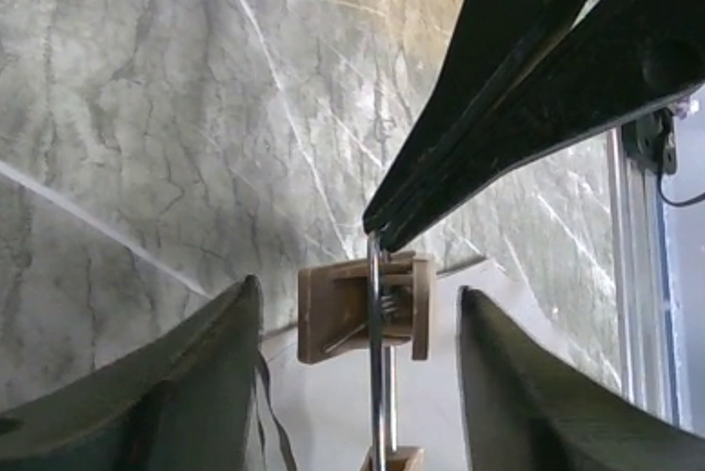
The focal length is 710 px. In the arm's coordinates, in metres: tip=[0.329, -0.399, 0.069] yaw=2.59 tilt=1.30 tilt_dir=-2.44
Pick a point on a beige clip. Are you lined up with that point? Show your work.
Beige clip: pixel (335, 290)
Spot straight below the gripper: (358, 301)
Error right in the picture ≈ -0.002 m
Error up in the picture ≈ 0.002 m
Picture right, in the arm's axes = (cos(yaw), sin(yaw)) = (cos(2.59), sin(2.59)) = (-0.852, 0.524)
Picture up, in the arm's axes = (-sin(yaw), cos(yaw)) = (-0.524, -0.852)
Move = error right * picture right + error up * picture up = -0.002 * (-0.852, 0.524) + 0.002 * (-0.524, -0.852) = (0.001, -0.003) m
New position = tip + move = (0.329, -0.399) + (0.001, -0.003) = (0.330, -0.402) m
Distance to move = sqrt(0.001^2 + (-0.003)^2) = 0.003 m
Lined up (within 0.02 m)? 0.003 < 0.02, so yes
